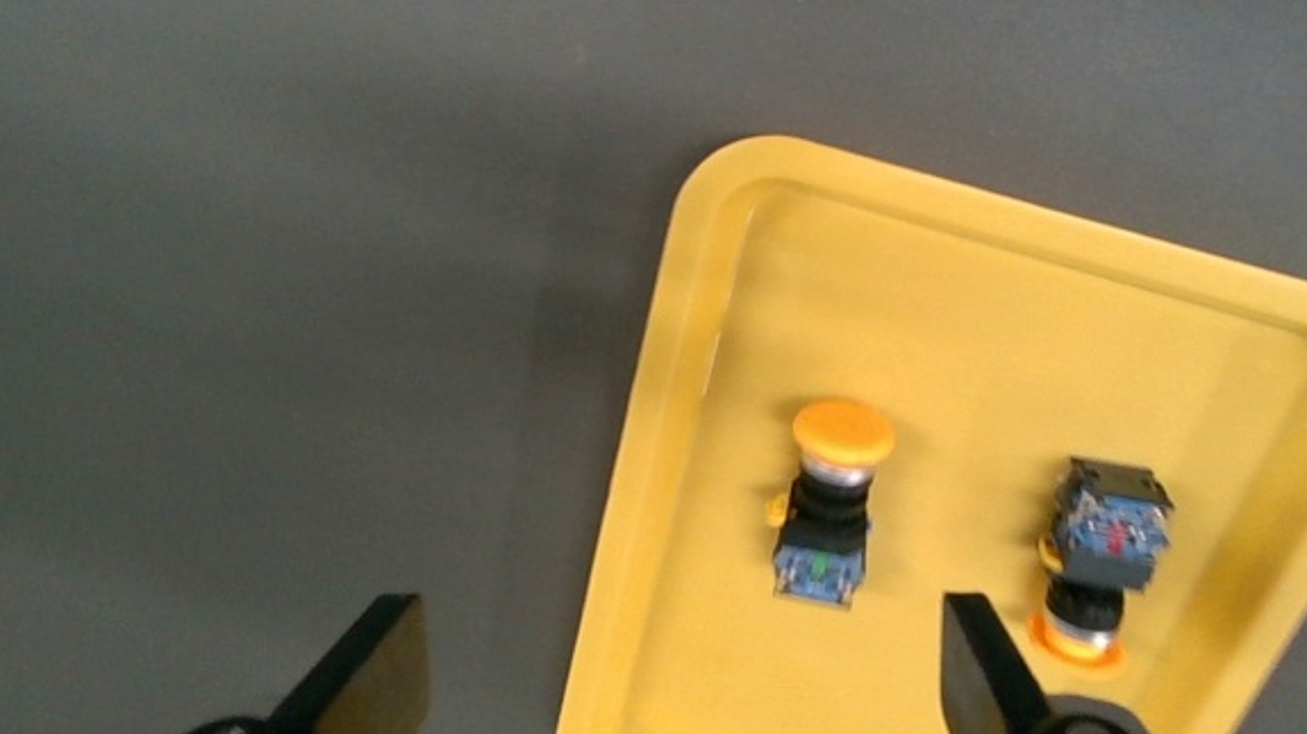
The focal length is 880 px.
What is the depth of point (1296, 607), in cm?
32.7
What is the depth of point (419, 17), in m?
0.336
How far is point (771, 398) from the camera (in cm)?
36.3
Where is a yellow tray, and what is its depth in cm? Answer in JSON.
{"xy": [742, 719], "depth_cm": 42.2}
